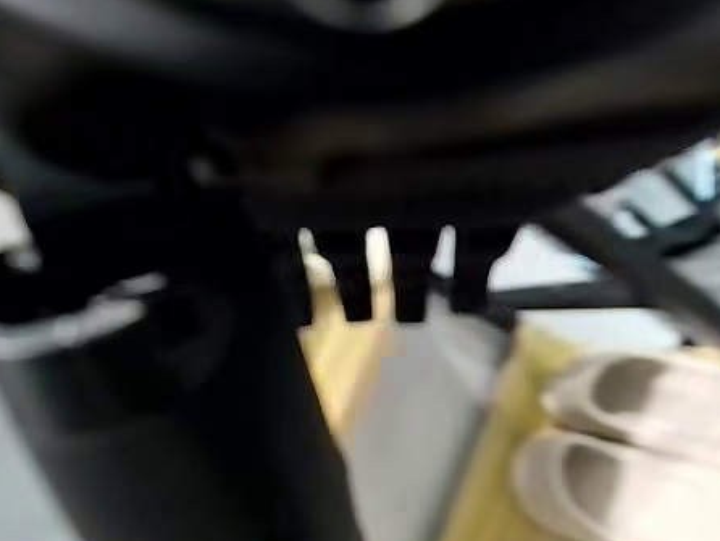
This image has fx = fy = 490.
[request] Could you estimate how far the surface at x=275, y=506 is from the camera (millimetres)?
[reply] Around 77 millimetres.
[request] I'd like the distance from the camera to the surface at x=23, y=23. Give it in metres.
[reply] That's 0.049 metres.
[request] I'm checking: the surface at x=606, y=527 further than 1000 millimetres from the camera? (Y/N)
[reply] N
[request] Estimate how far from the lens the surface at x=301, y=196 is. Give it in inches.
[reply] The camera is 2.6 inches from the surface at x=301, y=196.
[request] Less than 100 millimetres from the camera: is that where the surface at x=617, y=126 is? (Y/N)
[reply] Y
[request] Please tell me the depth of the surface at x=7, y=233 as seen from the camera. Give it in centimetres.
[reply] It's 50.0 centimetres away.
